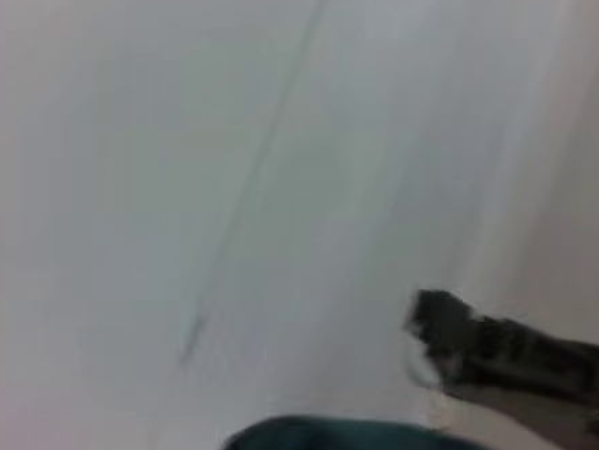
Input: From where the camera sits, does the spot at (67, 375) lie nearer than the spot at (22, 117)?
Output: No
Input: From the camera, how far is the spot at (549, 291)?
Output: 134.7 centimeters
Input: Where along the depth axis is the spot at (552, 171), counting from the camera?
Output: 132.7 centimeters
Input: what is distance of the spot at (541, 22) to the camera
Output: 103.0 centimeters
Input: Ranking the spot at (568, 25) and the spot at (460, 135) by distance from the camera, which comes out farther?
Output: The spot at (568, 25)
